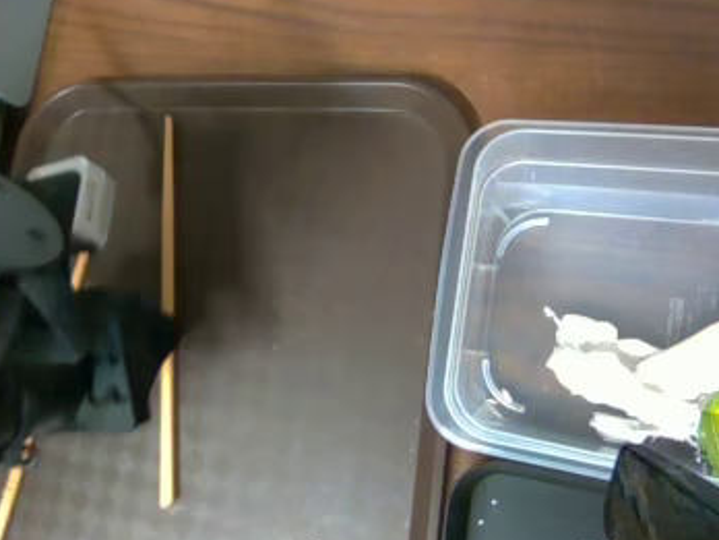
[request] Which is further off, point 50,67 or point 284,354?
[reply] point 50,67
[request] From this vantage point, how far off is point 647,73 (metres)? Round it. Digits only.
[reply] 0.38
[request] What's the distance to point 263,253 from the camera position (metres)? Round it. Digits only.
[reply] 0.40
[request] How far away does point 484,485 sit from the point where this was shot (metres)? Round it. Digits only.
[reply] 0.35
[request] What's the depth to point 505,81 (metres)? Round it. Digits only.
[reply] 0.39
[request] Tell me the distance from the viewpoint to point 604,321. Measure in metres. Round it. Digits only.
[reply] 0.35
